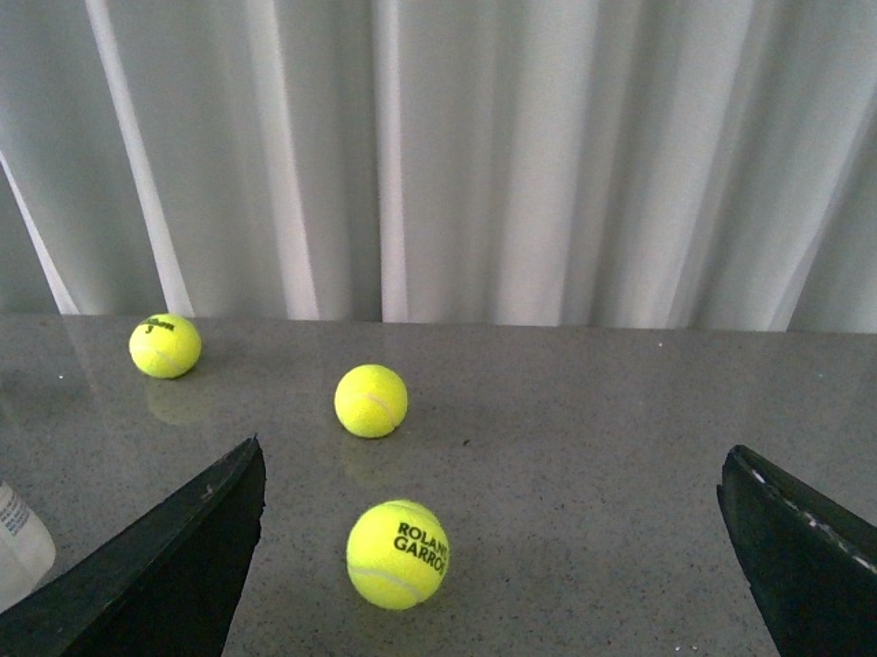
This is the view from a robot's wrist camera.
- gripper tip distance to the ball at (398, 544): 26.6 centimetres
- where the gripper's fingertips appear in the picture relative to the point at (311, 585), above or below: above
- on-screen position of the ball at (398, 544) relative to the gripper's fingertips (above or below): below
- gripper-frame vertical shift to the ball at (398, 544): 21.5 centimetres down
